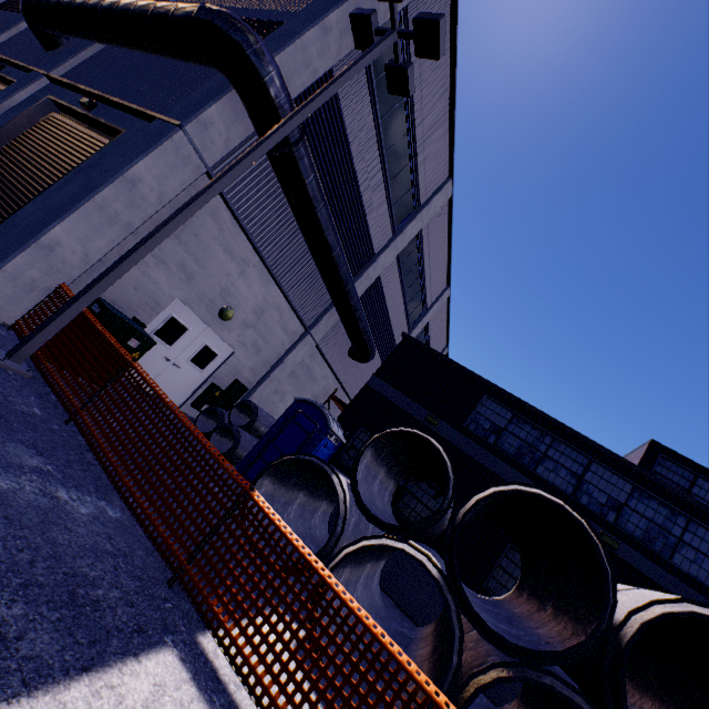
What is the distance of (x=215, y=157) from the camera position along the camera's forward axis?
801 centimetres

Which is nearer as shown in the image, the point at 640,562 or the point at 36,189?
the point at 36,189

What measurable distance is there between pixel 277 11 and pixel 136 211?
7.18m

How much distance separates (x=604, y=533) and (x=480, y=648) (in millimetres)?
7570

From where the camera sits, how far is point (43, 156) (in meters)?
9.27

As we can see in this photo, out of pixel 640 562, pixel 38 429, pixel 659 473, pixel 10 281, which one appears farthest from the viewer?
pixel 659 473

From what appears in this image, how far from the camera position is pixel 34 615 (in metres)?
2.50

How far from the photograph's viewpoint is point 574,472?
11391mm

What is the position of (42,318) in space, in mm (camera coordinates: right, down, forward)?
(-5756, -665, 6543)

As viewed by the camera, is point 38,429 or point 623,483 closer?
point 38,429

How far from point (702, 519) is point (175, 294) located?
1579cm

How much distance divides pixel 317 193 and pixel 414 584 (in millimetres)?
11601

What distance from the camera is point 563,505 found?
4805 mm

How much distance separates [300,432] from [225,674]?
21.5 feet

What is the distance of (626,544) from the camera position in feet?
33.2

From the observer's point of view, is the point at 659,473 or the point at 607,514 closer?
the point at 607,514

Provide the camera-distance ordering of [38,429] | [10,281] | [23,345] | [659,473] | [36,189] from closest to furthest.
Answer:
[38,429], [23,345], [10,281], [36,189], [659,473]

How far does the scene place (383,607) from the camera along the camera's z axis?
9070 mm

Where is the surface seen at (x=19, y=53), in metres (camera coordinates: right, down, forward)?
(-12.67, -11.37, 13.41)

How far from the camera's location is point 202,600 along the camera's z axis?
3.64 meters

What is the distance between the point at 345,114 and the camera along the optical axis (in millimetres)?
10367

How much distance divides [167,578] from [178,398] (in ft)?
26.5

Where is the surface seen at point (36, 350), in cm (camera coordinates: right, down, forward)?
(-504, -6, 561)
